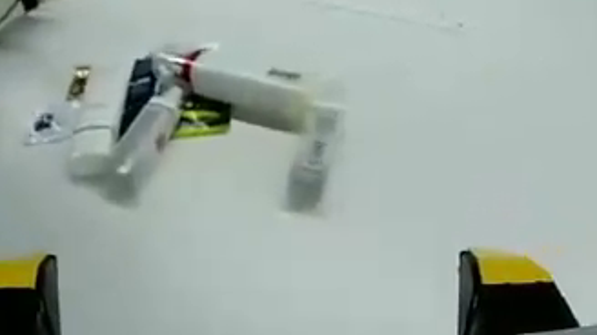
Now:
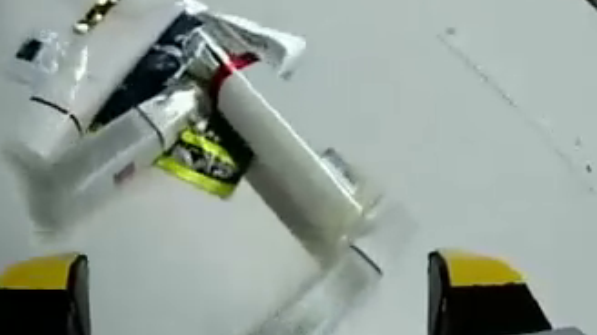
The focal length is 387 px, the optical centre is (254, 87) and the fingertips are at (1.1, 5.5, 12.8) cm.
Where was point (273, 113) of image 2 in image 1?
[229, 72]
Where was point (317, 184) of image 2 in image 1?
[278, 93]
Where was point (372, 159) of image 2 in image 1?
[302, 64]
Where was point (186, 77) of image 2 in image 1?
[163, 88]
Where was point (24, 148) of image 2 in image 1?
[90, 156]
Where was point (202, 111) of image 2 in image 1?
[185, 96]
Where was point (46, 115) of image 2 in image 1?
[93, 133]
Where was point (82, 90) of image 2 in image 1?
[105, 113]
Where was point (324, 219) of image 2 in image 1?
[292, 108]
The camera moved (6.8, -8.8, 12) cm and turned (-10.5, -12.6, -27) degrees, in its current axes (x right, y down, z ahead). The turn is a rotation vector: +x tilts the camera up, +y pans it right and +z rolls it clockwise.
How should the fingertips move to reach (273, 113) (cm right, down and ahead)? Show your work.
Match in image 1: (229, 72)
Lens distortion: small
Corrected for the turn = (229, 72) rotated by (10.5, 12.6, 27) degrees = (339, 11)
Shift in y = 11 - 113 = -102 px
Pixels from centre = 11 - 87 = -76 px
Depth = (focal length * move down - pixels from centre * move ahead) / shift = (387 * (-8.8) - (-76) * 12) / (-102) = (-3405.6 - (-912)) / (-102) = -2493.6 / (-102) = 24.4 cm
Right of the camera = (x - centre x) * depth / focal length = (273 - 254) * 24.4 / 387 = 1.2 cm
Down from the camera = (y - centre y) * depth / focal length = (113 - 87) * 24.4 / 387 = 1.6 cm
From the fingertips = (right, down, depth) - fingertips = (1.2, 1.6, 24.4) - (1.1, 5.5, 12.8) = (0.1, -3.9, 11.6) cm
Would closing now pinch that exact spot? no
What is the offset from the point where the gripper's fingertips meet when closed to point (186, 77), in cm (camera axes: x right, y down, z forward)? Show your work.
Match in image 1: (163, 88)
Lens distortion: small
Corrected for the turn = (163, 88) rotated by (10.5, 12.6, 27) degrees = (272, -2)
Shift in x = 272 - 186 = 86 px
Pixels from centre = 272 - 254 = 18 px
Depth = (focal length * move right - pixels from centre * move ahead) / shift = (387 * 6.8 - 18 * 12) / 86 = (2631.6 - 216) / 86 = 2415.6 / 86 = 28.1 cm
Right of the camera = (x - centre x) * depth / focal length = (186 - 254) * 28.1 / 387 = -4.9 cm
Down from the camera = (y - centre y) * depth / focal length = (77 - 87) * 28.1 / 387 = -0.7 cm
From the fingertips = (right, down, depth) - fingertips = (-4.9, -0.7, 28.1) - (1.1, 5.5, 12.8) = (-6.0, -6.2, 15.3) cm
Would closing now pinch that exact spot? no
